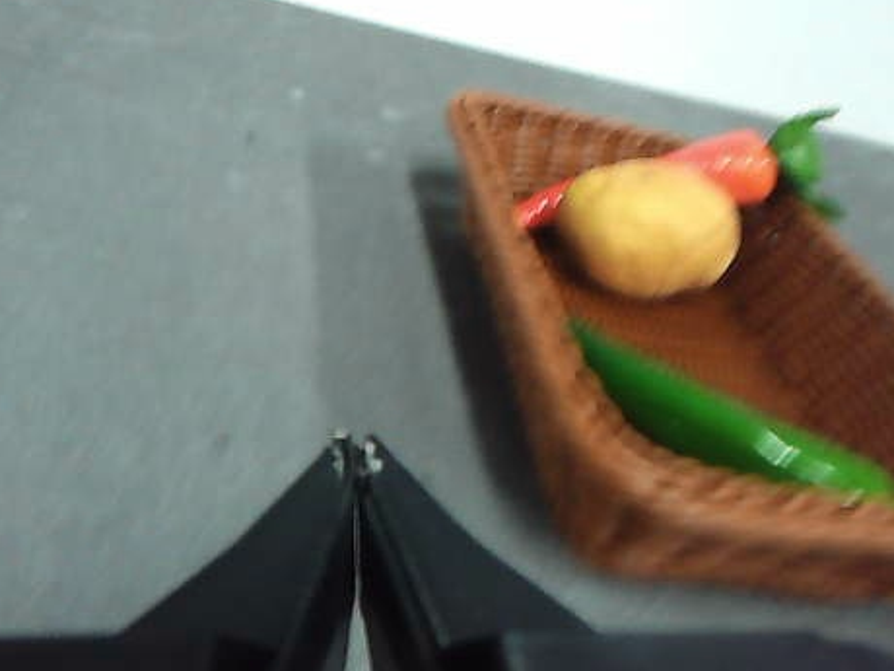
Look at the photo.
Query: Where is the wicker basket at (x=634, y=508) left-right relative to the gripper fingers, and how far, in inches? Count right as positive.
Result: 3.1
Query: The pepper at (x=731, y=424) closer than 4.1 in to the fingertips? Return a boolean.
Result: False
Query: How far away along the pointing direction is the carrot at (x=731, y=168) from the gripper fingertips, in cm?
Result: 34.2
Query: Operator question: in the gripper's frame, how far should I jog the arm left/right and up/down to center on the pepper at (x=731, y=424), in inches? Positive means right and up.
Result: (5.3, -3.5)
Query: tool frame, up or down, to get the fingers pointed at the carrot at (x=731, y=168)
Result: down
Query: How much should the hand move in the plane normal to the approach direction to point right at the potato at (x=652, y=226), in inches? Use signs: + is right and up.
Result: (5.4, -1.8)
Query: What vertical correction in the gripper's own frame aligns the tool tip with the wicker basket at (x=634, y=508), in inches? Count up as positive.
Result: -3.0
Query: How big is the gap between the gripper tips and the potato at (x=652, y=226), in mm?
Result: 313
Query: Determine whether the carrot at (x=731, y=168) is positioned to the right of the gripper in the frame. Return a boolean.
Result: True
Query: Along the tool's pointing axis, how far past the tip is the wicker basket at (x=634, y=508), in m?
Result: 0.101
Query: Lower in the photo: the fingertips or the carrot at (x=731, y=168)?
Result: The fingertips
